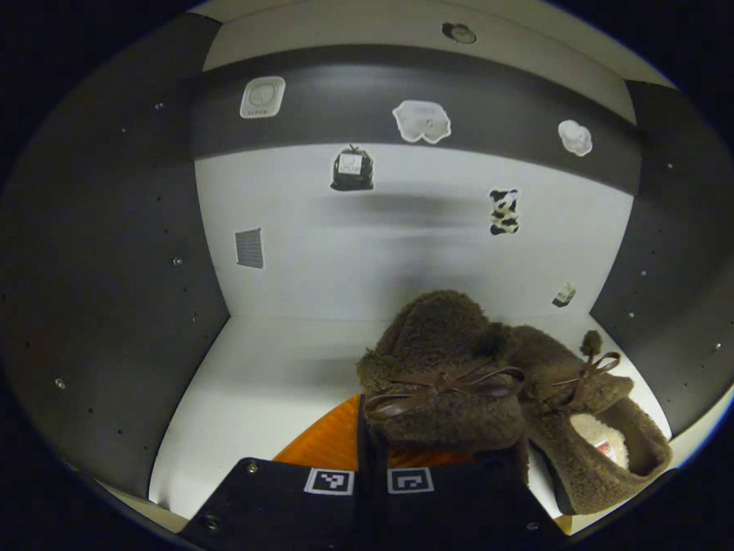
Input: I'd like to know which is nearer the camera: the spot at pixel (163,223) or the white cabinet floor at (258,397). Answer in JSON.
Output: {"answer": "spot at pixel (163,223)"}
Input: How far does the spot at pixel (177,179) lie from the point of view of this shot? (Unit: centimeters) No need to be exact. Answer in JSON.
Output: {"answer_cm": 16}
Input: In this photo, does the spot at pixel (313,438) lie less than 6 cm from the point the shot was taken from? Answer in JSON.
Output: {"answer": false}
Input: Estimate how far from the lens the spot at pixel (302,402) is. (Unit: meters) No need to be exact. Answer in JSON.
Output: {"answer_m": 0.18}
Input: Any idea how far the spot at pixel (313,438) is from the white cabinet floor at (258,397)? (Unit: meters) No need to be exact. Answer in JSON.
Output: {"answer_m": 0.12}
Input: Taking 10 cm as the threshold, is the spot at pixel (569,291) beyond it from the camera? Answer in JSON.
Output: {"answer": true}
